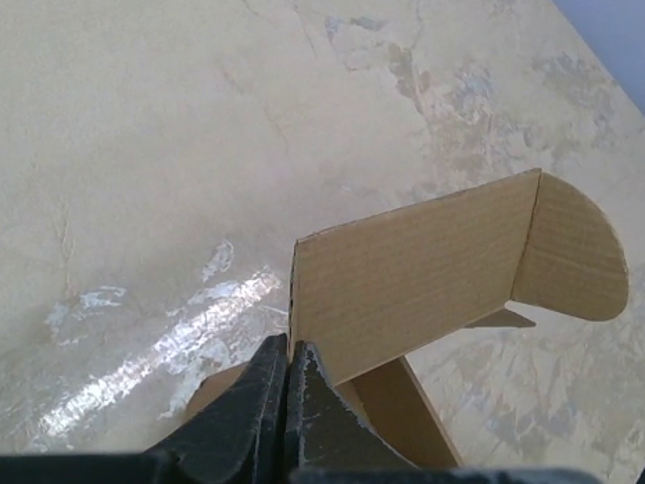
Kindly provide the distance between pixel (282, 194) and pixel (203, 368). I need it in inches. 5.3 in
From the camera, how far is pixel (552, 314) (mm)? 452 mm or so.
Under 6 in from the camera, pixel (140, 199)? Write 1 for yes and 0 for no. 0
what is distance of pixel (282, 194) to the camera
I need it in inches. Close to 15.2 in.
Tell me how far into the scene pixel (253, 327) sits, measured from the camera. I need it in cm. Maybe 34.0 cm.
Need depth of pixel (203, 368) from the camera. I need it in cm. Pixel (203, 368) sits about 31.7 cm away.
